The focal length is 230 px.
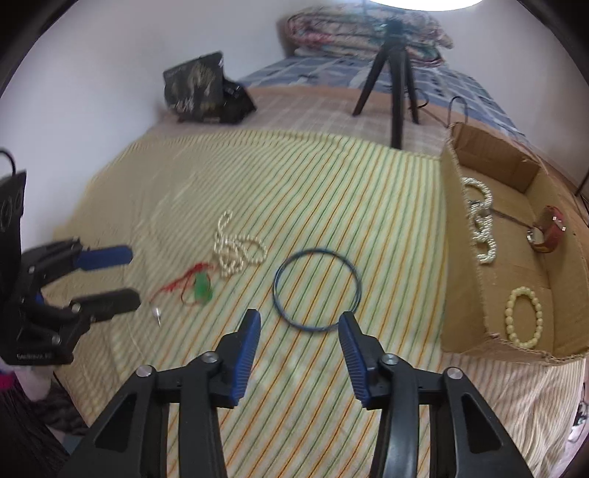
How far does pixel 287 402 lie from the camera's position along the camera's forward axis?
0.135 m

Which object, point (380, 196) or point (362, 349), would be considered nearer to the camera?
point (362, 349)

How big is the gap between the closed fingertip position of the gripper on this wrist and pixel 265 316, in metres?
0.049

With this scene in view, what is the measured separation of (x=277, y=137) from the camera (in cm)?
30.0

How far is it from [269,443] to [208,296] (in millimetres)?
130

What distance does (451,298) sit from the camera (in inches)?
5.44

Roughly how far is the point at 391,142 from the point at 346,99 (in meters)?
0.188

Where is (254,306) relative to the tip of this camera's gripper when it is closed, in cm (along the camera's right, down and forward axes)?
(-3.5, 0.4, 4.6)

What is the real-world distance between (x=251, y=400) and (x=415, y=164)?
30.4 centimetres

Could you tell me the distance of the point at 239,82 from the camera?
24.14 inches

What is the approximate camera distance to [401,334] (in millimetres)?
148

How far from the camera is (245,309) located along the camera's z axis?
17.4 cm

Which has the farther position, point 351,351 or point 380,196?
point 380,196

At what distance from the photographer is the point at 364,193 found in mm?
222

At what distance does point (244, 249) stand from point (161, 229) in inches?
4.80

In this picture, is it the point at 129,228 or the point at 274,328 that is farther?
the point at 129,228

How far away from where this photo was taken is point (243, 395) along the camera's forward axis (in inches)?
2.64

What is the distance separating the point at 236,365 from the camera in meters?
0.069

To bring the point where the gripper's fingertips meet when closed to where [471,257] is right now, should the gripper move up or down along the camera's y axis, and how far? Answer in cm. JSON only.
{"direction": "up", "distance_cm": 3.5}

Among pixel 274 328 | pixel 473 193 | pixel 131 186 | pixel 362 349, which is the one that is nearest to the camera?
pixel 362 349

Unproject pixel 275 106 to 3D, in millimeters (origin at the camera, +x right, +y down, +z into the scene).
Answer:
(-43, -294, 375)

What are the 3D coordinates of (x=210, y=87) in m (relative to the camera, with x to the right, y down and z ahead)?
(-0.154, -0.302, 0.300)

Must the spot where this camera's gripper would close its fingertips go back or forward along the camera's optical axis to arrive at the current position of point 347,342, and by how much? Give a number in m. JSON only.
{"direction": "back", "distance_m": 0.033}

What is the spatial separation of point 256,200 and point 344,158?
119 millimetres

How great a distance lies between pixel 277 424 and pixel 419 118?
18.78 inches

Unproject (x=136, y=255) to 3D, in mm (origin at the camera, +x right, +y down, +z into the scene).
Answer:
(-190, 0, 220)

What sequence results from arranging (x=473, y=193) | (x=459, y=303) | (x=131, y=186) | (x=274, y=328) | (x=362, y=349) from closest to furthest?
(x=362, y=349) → (x=459, y=303) → (x=274, y=328) → (x=473, y=193) → (x=131, y=186)
